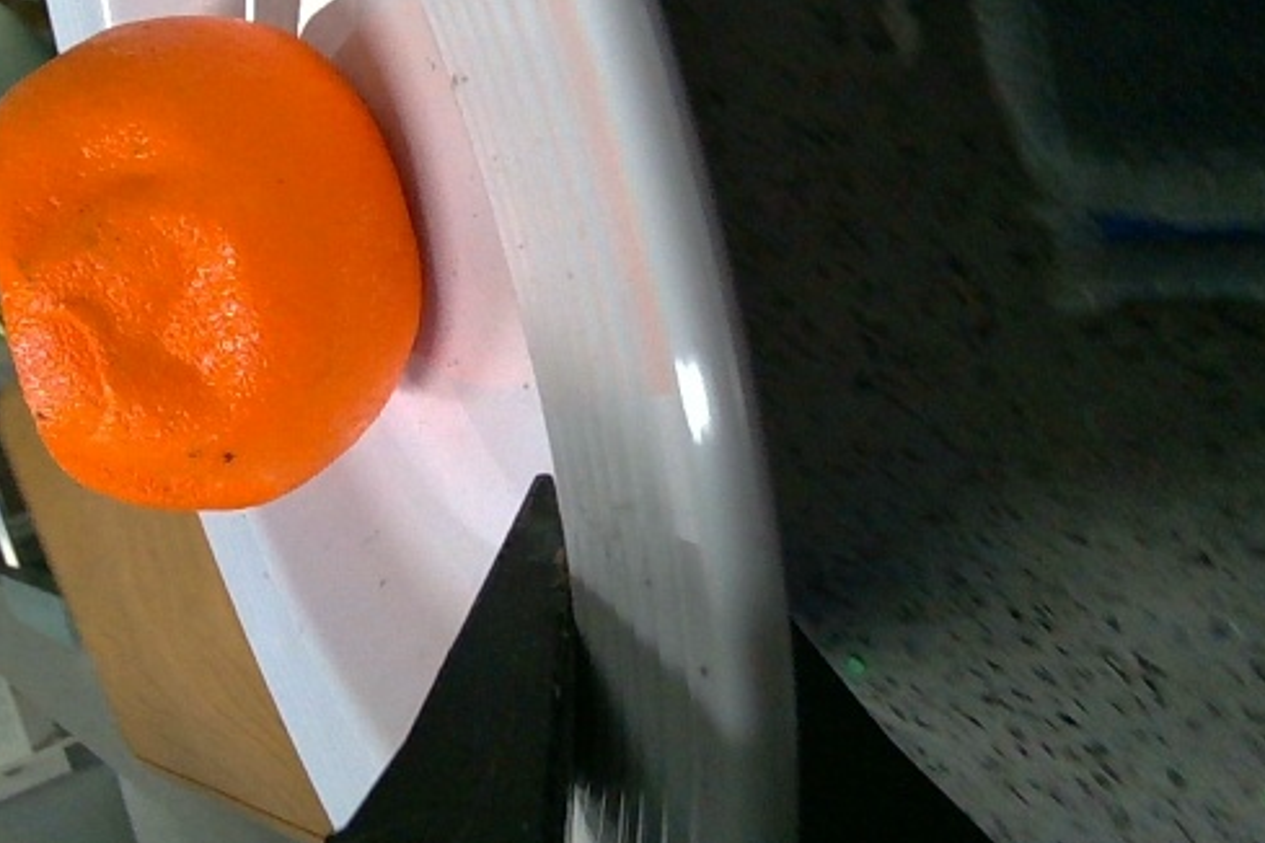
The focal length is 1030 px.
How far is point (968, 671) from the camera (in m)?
0.148
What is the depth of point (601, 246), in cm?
6.4
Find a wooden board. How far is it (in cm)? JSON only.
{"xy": [140, 583], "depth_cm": 43.5}
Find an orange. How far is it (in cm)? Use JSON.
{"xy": [197, 234], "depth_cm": 13.4}
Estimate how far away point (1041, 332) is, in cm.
12.4
